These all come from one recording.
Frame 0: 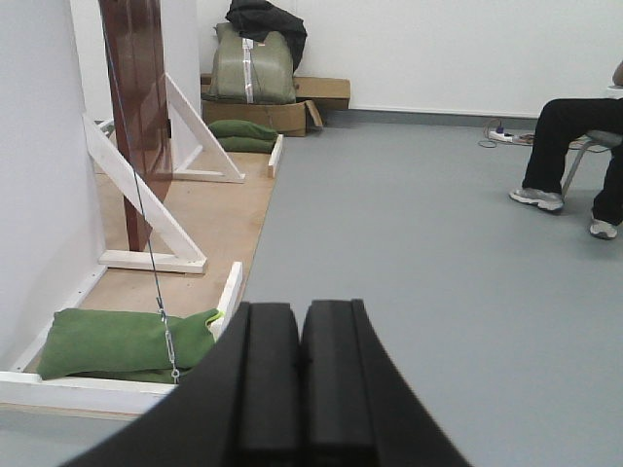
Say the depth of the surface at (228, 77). 3.42m.
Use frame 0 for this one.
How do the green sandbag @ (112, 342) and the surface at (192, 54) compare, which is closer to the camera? The green sandbag @ (112, 342).
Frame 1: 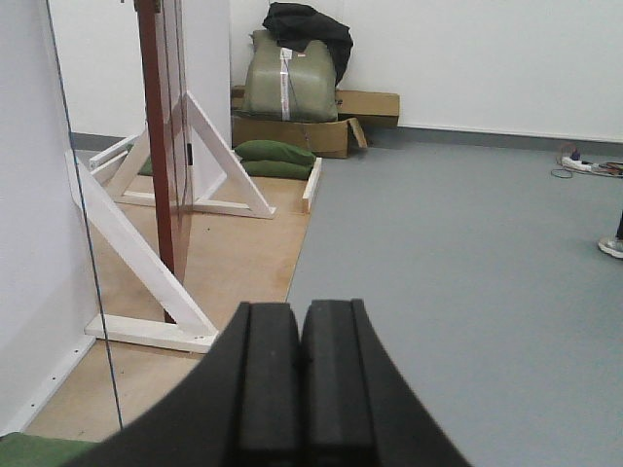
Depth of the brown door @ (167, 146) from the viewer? 1.36m.
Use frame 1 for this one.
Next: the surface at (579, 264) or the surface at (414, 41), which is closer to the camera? The surface at (579, 264).
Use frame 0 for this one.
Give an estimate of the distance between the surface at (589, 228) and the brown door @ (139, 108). 2.15m.
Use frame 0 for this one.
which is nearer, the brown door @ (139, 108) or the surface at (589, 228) The brown door @ (139, 108).
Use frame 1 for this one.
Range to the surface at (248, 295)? 1.70m.
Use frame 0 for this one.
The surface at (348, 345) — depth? 0.10m.
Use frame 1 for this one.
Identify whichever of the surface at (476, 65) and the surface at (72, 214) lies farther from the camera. The surface at (476, 65).
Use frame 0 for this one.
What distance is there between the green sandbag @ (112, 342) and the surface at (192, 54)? 2.15m.
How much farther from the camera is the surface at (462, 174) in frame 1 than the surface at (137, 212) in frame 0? 1.16m.
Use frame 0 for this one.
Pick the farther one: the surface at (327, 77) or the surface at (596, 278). The surface at (327, 77).
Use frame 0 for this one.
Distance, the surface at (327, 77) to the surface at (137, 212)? 2.53m.
